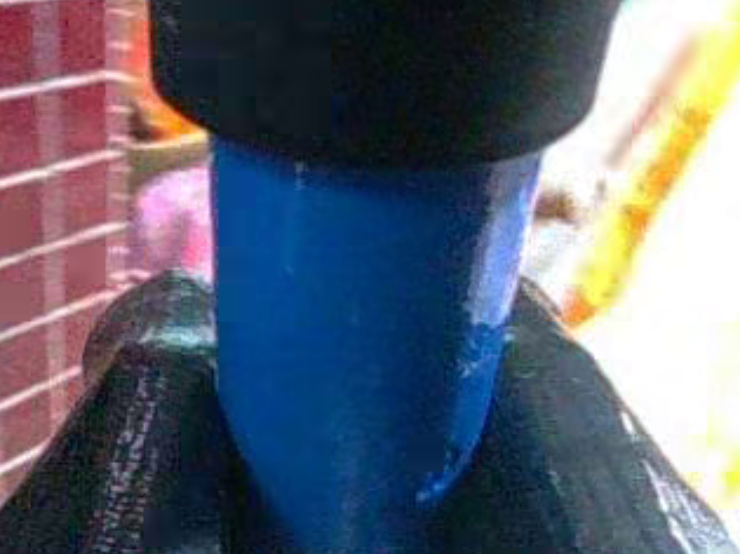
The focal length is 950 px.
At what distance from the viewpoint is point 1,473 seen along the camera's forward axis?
1.994 feet

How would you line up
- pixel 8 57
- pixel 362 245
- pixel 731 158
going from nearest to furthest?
pixel 362 245 → pixel 8 57 → pixel 731 158

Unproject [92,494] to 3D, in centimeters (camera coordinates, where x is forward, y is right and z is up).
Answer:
(6.1, -1.8, -1.4)

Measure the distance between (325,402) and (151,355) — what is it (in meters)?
0.017

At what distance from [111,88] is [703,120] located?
1.994 feet

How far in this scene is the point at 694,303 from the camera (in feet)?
3.308

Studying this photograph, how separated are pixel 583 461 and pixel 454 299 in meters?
0.016

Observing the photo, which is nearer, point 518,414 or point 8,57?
point 518,414

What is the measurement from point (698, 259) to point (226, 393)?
981mm

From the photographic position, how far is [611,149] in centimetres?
101.3

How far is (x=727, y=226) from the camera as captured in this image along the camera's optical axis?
0.986 metres

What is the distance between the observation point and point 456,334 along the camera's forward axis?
0.060 m

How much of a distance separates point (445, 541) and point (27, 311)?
21.59 inches

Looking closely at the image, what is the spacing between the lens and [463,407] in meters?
0.065

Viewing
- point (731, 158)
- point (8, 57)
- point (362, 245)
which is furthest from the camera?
point (731, 158)

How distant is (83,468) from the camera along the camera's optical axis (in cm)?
6.3

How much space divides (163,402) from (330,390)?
0.045 ft

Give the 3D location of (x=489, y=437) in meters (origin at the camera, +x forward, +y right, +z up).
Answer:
(0.070, 0.008, -0.012)

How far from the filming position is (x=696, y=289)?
3.291 ft

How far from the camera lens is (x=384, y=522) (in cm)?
6.8

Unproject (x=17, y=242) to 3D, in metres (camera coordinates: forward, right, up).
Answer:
(0.547, -0.211, 0.020)

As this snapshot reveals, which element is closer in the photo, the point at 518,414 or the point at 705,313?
the point at 518,414
